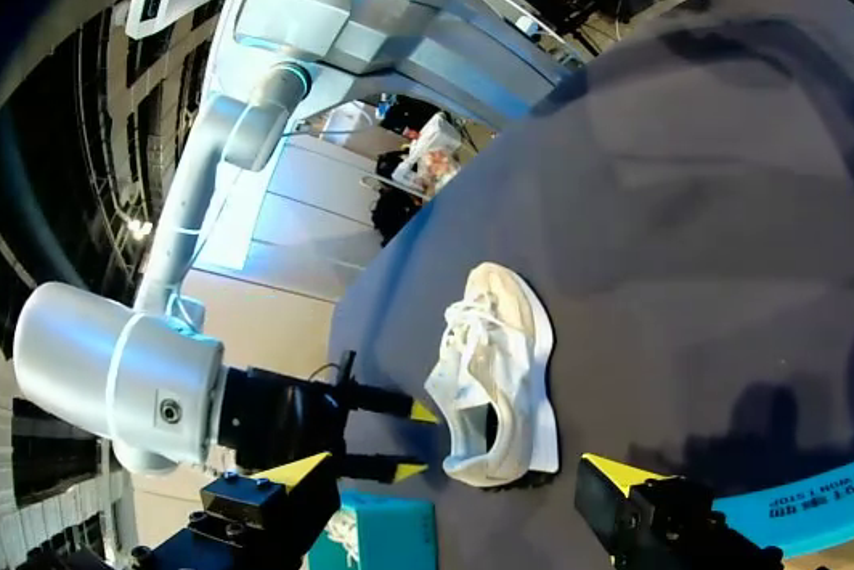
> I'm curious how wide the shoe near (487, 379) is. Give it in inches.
5 inches, roughly.
